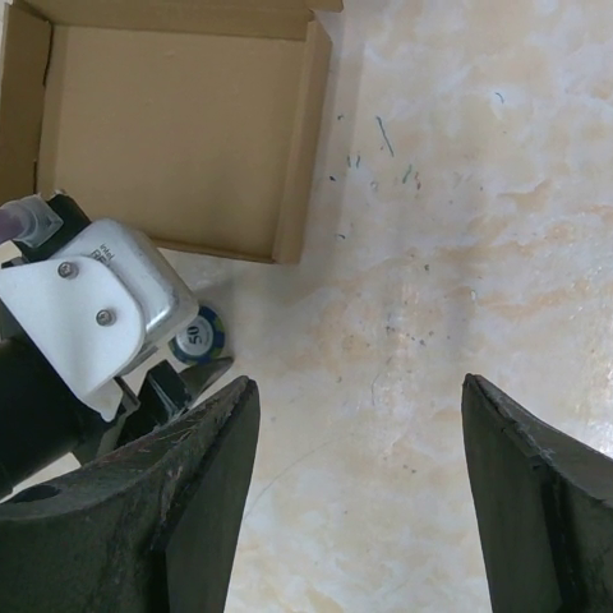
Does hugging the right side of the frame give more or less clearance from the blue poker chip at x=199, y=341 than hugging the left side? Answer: more
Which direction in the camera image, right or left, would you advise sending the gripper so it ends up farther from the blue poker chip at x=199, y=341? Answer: right
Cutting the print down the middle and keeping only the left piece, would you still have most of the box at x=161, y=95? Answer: yes
